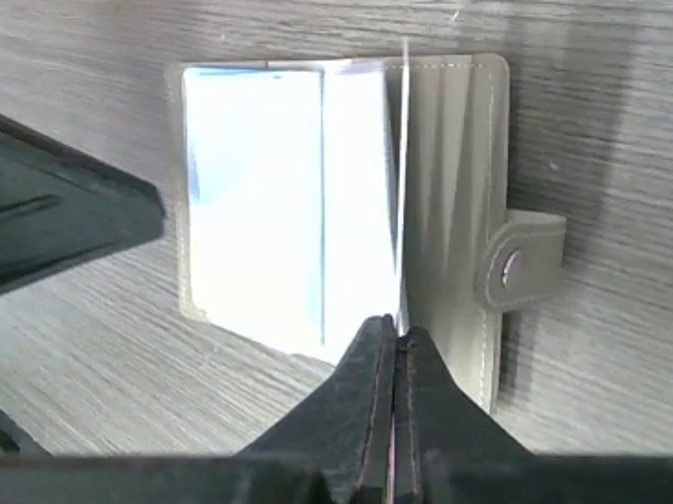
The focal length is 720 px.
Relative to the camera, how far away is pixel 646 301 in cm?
17.5

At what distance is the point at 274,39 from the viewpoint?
0.842 feet

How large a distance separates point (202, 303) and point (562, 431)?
155 mm

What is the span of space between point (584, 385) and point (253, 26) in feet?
0.554

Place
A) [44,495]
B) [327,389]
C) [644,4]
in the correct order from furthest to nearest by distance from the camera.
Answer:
1. [644,4]
2. [327,389]
3. [44,495]

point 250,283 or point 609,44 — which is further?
point 250,283

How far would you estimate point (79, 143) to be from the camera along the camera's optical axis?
360 millimetres

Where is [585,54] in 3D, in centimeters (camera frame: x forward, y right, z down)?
(17.8, 6.4, -5.1)

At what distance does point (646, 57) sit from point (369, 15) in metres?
0.091

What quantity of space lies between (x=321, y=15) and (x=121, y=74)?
125 millimetres

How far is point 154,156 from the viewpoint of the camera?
0.317 metres

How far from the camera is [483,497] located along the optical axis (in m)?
0.033

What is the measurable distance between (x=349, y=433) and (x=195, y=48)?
23.3cm

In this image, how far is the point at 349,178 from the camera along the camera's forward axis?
8.81 inches

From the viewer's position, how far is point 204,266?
28.8 cm

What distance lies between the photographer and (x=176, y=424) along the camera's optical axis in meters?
0.334

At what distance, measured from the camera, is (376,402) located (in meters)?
0.098

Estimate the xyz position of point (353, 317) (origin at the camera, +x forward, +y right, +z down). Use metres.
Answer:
(0.236, 0.006, 0.022)

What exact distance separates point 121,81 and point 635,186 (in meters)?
0.236

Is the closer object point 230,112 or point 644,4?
point 644,4

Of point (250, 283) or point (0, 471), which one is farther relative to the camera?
point (250, 283)

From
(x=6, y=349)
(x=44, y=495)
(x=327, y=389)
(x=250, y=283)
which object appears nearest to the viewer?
(x=44, y=495)

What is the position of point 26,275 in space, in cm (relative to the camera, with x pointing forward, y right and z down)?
(24.2, -10.0, 0.8)
